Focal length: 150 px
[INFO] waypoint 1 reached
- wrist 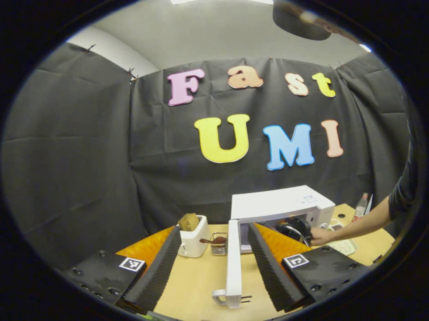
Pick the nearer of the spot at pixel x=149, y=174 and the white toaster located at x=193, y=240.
white toaster located at x=193, y=240
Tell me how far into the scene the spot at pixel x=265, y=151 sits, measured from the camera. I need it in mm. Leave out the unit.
839
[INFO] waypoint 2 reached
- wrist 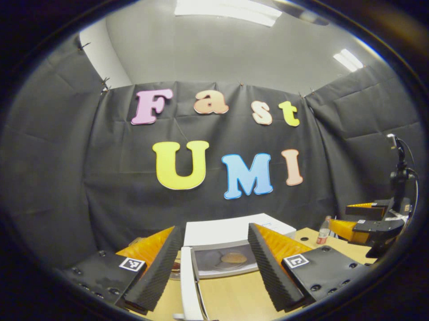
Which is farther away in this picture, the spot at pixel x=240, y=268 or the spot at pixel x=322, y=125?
spot at pixel x=322, y=125
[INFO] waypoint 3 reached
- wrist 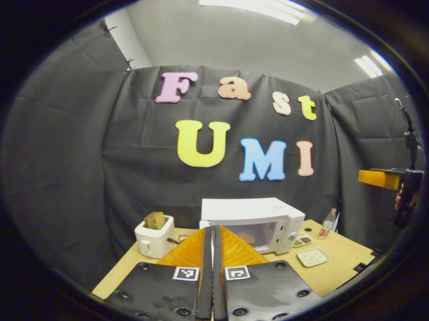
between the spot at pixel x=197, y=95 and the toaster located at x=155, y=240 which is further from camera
spot at pixel x=197, y=95
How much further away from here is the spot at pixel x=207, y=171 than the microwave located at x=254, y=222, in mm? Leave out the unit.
385
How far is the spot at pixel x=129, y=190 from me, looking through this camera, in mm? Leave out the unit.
758
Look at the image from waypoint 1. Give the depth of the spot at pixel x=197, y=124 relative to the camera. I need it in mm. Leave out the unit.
877
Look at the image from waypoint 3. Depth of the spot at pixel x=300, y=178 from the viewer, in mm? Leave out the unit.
961
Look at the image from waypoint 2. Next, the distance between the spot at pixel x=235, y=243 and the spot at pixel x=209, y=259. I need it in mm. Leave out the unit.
286
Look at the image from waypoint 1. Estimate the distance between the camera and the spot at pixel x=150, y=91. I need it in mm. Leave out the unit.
928
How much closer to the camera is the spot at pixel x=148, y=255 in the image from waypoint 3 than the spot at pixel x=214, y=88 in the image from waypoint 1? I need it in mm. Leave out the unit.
484
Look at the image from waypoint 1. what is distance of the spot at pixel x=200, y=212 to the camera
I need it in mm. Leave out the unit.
859
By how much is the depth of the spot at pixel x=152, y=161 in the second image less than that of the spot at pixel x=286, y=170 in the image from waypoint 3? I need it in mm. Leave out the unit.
152
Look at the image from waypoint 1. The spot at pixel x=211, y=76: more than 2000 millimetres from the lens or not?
no
